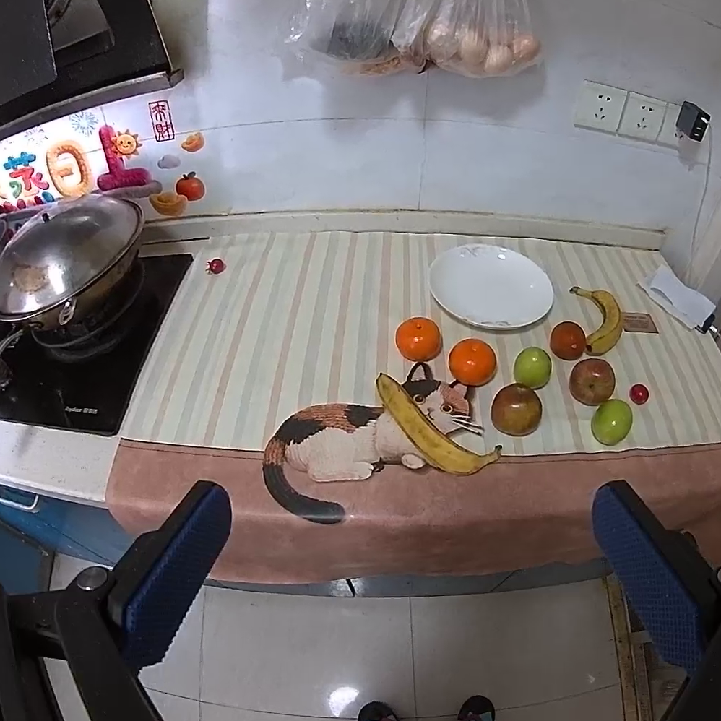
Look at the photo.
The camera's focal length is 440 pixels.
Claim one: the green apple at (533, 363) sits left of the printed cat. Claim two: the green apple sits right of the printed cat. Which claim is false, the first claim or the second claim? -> the first claim
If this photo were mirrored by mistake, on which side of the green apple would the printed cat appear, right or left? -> right
